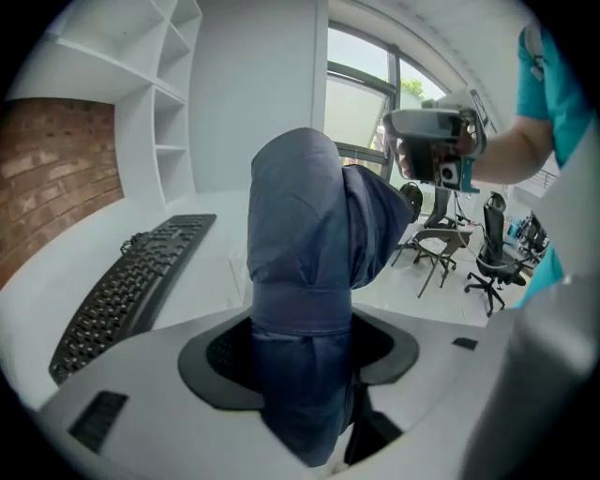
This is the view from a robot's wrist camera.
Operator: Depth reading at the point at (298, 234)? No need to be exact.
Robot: 78 mm
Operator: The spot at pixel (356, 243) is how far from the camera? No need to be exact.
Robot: 88 mm
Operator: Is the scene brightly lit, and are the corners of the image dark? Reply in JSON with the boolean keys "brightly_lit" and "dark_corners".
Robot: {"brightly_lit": true, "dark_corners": true}
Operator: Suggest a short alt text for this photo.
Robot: Folded navy fabric item and black keyboard in a bright office
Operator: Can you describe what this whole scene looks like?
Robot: A wide-angle view shows a bright office with a bundled navy fabric item in the middle and a black keyboard on a white surface to the left. White shelves and a patch of brick wall are on the left, with windows and office chairs in the background. On the right, a person in a teal top is holding a grey and black device.
